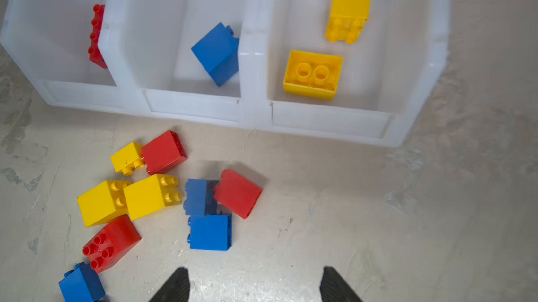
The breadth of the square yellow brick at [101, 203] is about 0.046 m.
